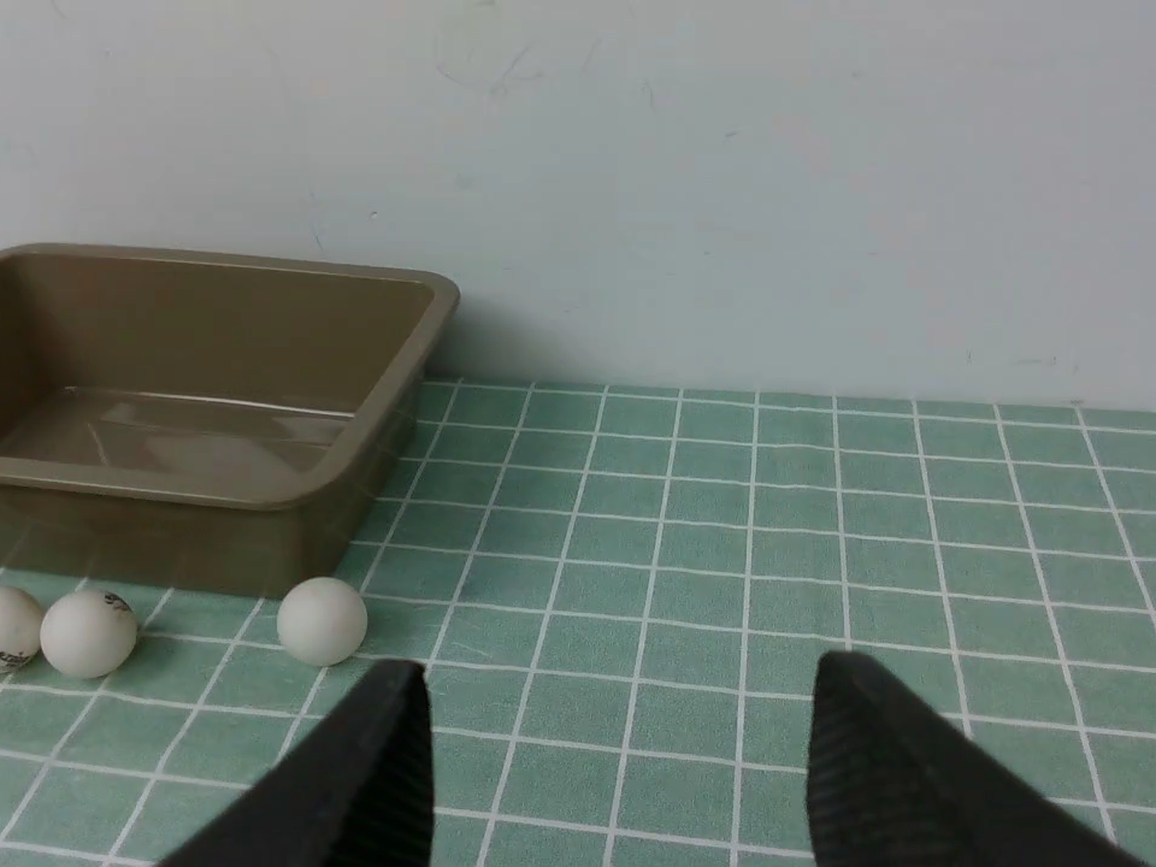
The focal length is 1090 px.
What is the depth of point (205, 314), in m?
0.674
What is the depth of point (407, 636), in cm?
52.4
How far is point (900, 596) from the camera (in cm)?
53.8
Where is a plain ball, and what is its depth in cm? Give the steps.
Position in the image: (322, 618)
Opposite edges: (277, 621), (366, 621)
Size in pixels = 366 - 277 = 89 px
Actual size ≈ 3.9 cm
Distance = focal length * actual size / size in pixels = 1090 * 3.9 / 89 = 47.8 cm
